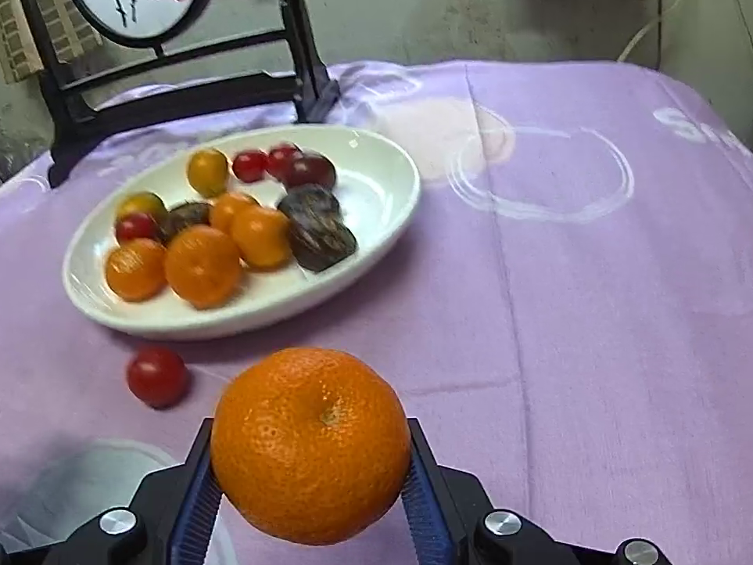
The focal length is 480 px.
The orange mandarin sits 3.7 in from the camera.
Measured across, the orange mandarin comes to 1.7 in.
